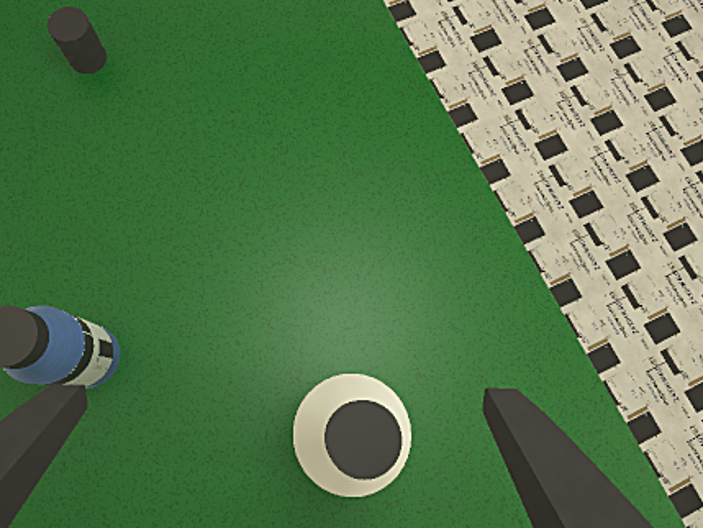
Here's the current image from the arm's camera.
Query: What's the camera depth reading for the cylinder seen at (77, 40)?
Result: Looks like 37.5 cm.
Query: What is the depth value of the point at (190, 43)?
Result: It's about 42.5 cm away.
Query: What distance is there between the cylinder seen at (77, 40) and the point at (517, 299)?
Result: Estimated: 36.5 cm.
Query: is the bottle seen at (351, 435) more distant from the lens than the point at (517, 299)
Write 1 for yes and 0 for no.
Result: 0
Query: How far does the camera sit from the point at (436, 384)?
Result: I'd say 37.3 cm.
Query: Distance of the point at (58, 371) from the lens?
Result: Maybe 28.0 cm.
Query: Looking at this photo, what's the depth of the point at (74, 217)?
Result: It's about 37.9 cm away.
